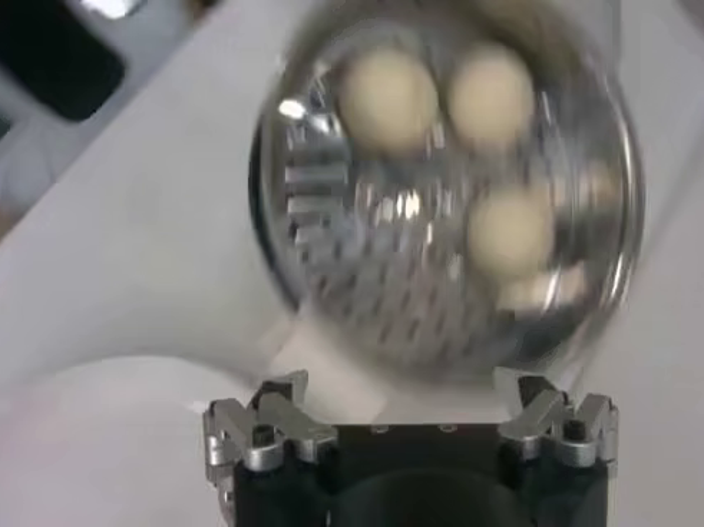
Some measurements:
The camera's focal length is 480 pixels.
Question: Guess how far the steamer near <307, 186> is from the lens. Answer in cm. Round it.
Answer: 35 centimetres.

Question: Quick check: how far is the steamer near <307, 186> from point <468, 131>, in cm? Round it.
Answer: 14 centimetres.

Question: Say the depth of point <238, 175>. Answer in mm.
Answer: 488 millimetres.

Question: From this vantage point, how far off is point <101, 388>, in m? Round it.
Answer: 0.43 metres.

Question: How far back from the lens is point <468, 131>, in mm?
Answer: 378 millimetres.

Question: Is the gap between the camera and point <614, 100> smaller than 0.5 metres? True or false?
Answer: True.

